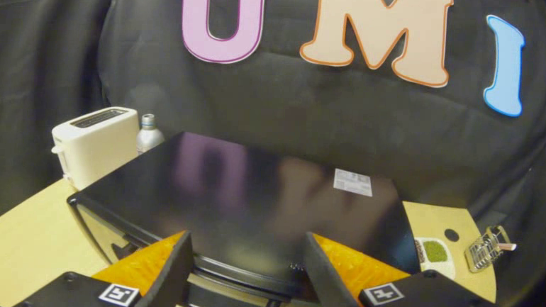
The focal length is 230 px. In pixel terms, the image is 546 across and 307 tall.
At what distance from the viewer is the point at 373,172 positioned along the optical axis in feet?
1.845

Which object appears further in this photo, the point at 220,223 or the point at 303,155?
the point at 303,155

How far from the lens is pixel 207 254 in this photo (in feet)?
0.467

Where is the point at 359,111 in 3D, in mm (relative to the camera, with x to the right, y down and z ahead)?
(204, -110, 510)

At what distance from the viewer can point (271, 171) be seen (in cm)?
25.7

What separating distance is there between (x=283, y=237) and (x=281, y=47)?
1.590ft

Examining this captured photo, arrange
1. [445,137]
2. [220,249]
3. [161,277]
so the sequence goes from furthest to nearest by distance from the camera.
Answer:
[445,137], [220,249], [161,277]

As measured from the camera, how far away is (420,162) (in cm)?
50.1

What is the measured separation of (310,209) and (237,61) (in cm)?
49.0

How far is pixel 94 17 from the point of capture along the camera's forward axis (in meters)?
0.459

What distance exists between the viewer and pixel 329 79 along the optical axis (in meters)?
0.498

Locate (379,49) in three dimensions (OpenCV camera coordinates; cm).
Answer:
(23.6, -25.6, 42.2)

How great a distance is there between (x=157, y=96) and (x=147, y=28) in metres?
0.268

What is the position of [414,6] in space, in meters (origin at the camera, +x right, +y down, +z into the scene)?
(0.330, -0.371, 0.341)

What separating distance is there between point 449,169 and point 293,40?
53.7 centimetres

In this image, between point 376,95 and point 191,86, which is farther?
point 191,86

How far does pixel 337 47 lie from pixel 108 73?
0.719 m

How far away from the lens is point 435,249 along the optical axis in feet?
1.146

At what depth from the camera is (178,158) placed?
25.0 centimetres

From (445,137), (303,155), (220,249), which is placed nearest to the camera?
(220,249)

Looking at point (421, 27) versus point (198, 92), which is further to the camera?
point (198, 92)

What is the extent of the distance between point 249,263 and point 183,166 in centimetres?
14.2

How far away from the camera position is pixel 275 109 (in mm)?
581
